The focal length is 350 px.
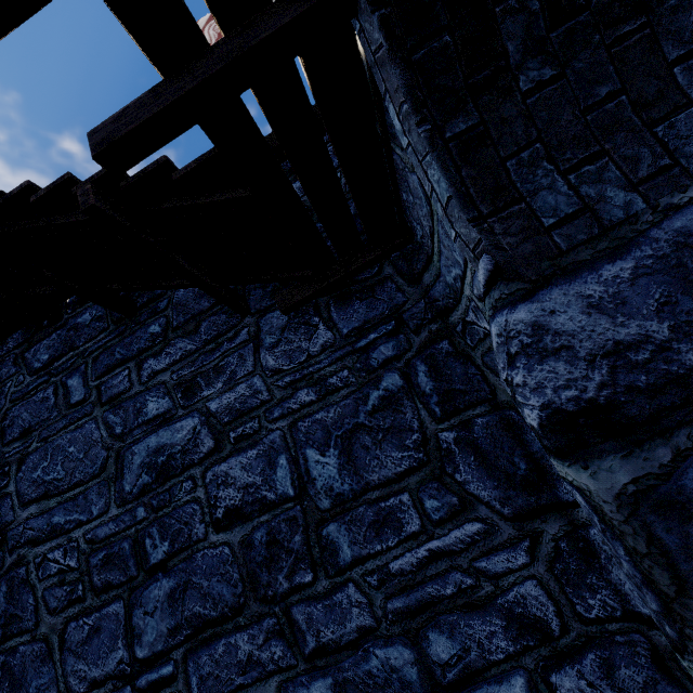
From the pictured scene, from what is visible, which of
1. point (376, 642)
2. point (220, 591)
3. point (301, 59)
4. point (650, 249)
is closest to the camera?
point (650, 249)

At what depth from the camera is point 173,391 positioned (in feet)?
11.7

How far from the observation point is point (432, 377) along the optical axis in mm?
2904

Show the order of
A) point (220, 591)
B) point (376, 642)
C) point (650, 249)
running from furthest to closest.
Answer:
point (220, 591) > point (376, 642) > point (650, 249)

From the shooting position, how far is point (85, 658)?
10.0ft

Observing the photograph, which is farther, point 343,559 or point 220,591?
point 220,591

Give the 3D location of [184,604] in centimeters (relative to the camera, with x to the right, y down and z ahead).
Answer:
(-138, 220, 295)

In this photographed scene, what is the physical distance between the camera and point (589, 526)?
2158 mm

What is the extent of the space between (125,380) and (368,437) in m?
2.78

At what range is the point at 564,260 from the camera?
1296 mm

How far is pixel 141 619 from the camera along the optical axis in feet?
9.88

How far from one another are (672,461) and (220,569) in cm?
320

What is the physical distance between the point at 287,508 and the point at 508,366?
7.65 feet

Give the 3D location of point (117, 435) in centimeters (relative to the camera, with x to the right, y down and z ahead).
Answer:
(-239, 93, 362)

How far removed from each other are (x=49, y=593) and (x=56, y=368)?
2330 millimetres

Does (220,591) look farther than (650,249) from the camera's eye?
Yes

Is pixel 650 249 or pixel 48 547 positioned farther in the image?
pixel 48 547

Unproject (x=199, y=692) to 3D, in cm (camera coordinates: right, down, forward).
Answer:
(-115, 272, 272)

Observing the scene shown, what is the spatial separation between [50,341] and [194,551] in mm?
3219

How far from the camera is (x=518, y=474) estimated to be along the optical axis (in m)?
2.49

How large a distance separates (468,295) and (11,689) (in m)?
5.26

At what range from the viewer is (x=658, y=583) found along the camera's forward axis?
3.46ft

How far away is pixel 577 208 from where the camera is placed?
1.32 metres
